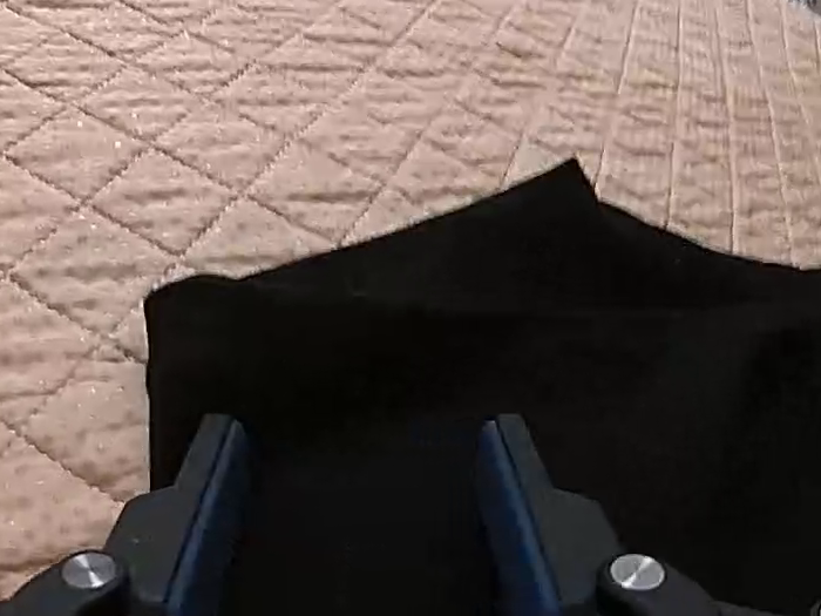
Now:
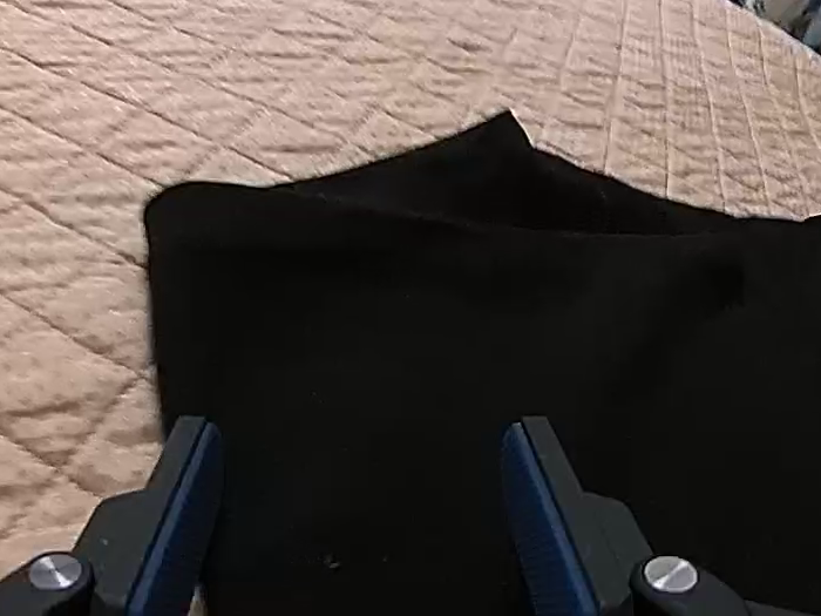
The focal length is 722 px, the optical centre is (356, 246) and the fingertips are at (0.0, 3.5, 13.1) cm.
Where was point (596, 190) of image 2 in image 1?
[670, 256]
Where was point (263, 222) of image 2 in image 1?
[297, 315]
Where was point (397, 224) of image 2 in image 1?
[453, 311]
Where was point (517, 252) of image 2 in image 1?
[590, 340]
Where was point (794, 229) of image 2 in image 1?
out of view
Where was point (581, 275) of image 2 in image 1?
[654, 353]
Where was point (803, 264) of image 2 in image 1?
out of view
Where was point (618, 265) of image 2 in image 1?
[699, 349]
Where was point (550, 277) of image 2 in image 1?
[623, 357]
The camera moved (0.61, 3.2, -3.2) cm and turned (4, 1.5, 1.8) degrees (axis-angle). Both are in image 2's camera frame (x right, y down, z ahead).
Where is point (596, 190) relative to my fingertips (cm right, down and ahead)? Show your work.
Same point in image 1: (670, 256)
Lens distortion: large, but it has little effect on this depth
With the camera's turn undone = (670, 256) rotated by (-4, -1.5, -1.8) degrees = (650, 297)
Shift in y = 297 - 190 = 107 px
Pixels from centre = 297 - 246 = 51 px
Depth = (focal length · move down - pixels from centre · move ahead) / shift = (722 · 3.2 - 51 · (-3.2)) / 107 = (2310.4 - (-163.2)) / 107 = 2473.6 / 107 = 23.1 cm
Right of the camera ≈ 8.0 cm
Down from the camera ≈ -1.9 cm
From the fingertips = (right, down, depth) - fingertips = (8.0, -1.9, 23.1) - (0.0, 3.5, 13.1) = (8.0, -5.4, 10.0) cm
If I closed now, would that point be between the fingertips? no
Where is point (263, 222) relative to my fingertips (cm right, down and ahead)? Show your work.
Same point in image 1: (297, 315)
Lens distortion: small
With the camera's turn undone = (297, 315) rotated by (-4, -1.5, -1.8) degrees = (280, 369)
Shift in y = 369 - 222 = 147 px
Pixels from centre = 369 - 246 = 123 px
Depth = (focal length · move down - pixels from centre · move ahead) / shift = (722 · 3.2 - 123 · (-3.2)) / 147 = (2310.4 - (-393.6)) / 147 = 2704 / 147 = 18.4 cm
Right of the camera = (x - centre x) · depth / focal length = (263 - 356) · 18.4 / 722 = -2.4 cm
Down from the camera = (y - centre y) · depth / focal length = (222 - 246) · 18.4 / 722 = -0.6 cm
From the fingertips = (right, down, depth) - fingertips = (-2.4, -0.6, 18.4) - (0.0, 3.5, 13.1) = (-2.4, -4.1, 5.3) cm
If I closed now, would that point be between the fingertips? no
